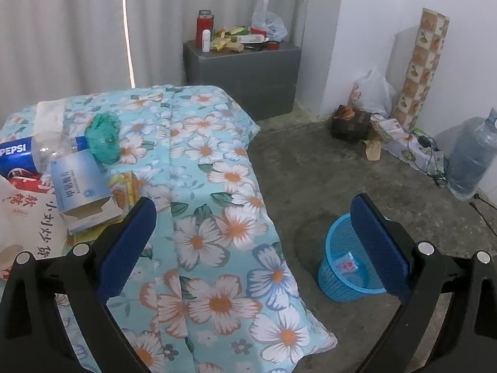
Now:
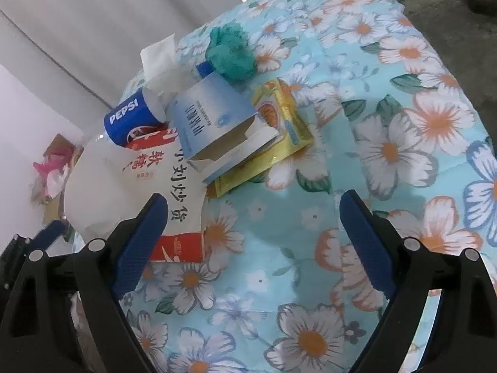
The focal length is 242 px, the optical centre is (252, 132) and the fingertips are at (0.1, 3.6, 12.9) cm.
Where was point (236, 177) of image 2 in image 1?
[88, 235]
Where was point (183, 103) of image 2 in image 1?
[60, 166]
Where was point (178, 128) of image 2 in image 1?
[55, 186]
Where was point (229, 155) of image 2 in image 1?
[88, 219]
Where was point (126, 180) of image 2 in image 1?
[6, 211]
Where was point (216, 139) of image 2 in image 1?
[81, 205]
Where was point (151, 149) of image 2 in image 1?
[27, 192]
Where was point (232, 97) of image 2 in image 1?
[97, 177]
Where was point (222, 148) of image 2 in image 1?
[84, 212]
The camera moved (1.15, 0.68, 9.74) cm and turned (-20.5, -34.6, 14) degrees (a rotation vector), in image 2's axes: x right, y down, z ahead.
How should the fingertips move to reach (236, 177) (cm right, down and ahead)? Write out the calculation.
Match in image 1: (88, 235)
Lens distortion: too large to triangulate
Depth ~ 21.0 cm
Right of the camera = (x - centre x) * depth / focal length = (236 - 252) * 21.0 / 242 = -1.4 cm
Down from the camera = (y - centre y) * depth / focal length = (177 - 132) * 21.0 / 242 = 3.9 cm
From the fingertips = (right, down, depth) - fingertips = (-1.4, 3.9, 21.0) - (0.1, 3.6, 12.9) = (-1.5, 0.3, 8.1) cm
Would closing now pinch that exact spot? no
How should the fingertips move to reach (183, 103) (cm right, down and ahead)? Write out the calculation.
Match in image 1: (60, 166)
Lens distortion: too large to triangulate
Depth ~ 26.6 cm
Right of the camera ~ -7.9 cm
Down from the camera ~ -3.3 cm
From the fingertips = (right, down, depth) - fingertips = (-7.9, -3.3, 26.6) - (0.1, 3.6, 12.9) = (-8.0, -6.9, 13.7) cm
Would closing now pinch that exact spot? no
